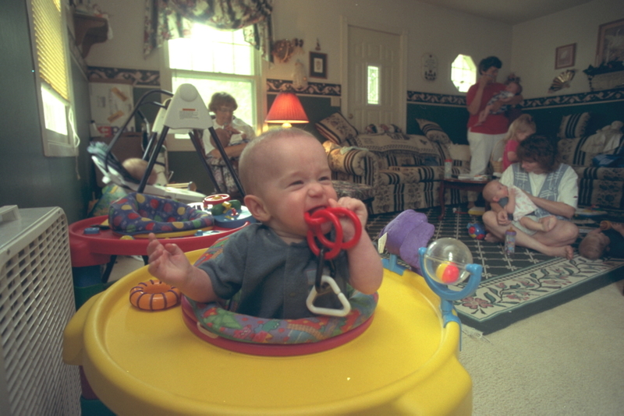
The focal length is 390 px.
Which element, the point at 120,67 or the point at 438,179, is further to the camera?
the point at 438,179

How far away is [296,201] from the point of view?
721 millimetres

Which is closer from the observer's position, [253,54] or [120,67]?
[120,67]

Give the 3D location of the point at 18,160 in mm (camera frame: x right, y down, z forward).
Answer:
(-889, -143, 1167)

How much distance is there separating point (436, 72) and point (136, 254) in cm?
579

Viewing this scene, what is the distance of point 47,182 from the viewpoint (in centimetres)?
157

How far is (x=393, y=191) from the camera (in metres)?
4.36

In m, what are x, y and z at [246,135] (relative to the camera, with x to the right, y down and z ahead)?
(-0.61, -0.66, 3.55)

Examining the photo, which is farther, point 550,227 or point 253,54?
point 253,54

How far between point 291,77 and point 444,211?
246 centimetres

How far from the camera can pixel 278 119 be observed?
13.7 feet

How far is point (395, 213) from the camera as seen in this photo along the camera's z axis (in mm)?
4488

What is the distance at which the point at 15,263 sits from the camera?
1.90 feet

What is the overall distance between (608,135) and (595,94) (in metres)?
1.16

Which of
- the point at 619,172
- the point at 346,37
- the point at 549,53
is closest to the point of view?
the point at 619,172

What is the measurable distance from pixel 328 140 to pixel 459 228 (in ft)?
6.38

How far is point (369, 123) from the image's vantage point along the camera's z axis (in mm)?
5539

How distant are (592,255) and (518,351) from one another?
5.45 ft

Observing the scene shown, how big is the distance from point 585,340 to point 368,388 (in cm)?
146

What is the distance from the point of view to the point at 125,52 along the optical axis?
3900 mm

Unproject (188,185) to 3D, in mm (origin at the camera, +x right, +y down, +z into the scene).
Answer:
(-1040, -187, 3242)

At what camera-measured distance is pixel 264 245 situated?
0.77 metres

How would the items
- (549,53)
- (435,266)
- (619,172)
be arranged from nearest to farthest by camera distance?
(435,266) < (619,172) < (549,53)
